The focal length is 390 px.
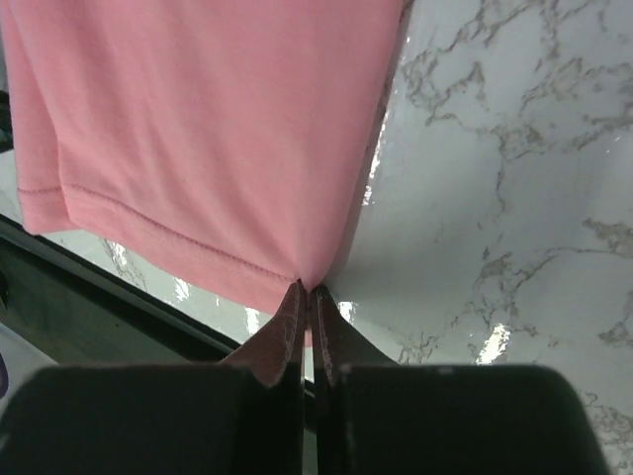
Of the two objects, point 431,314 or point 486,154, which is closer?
point 486,154

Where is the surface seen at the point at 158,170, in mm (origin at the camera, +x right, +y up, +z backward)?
(-63, 27, -156)

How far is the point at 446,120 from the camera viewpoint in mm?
101

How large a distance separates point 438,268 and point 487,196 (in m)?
0.028

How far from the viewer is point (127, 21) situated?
0.436ft

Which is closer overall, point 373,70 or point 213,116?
point 373,70

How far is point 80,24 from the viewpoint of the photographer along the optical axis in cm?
14.6

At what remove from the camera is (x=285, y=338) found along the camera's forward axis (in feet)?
0.300

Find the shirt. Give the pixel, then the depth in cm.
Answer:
[198, 129], 13.7 cm

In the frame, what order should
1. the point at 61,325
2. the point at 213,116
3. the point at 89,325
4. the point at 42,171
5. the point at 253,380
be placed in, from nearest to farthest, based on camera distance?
the point at 253,380 → the point at 213,116 → the point at 42,171 → the point at 89,325 → the point at 61,325

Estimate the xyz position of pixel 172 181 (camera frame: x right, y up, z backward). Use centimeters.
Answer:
(-5.7, 2.3, -15.5)

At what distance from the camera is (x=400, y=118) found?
0.107 m

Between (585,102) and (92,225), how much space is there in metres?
0.207

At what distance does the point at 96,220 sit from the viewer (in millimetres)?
192

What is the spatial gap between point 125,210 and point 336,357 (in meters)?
0.141

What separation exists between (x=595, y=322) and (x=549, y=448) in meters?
0.096

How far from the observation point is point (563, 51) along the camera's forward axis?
0.272ft

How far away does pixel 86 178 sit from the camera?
18.2 cm
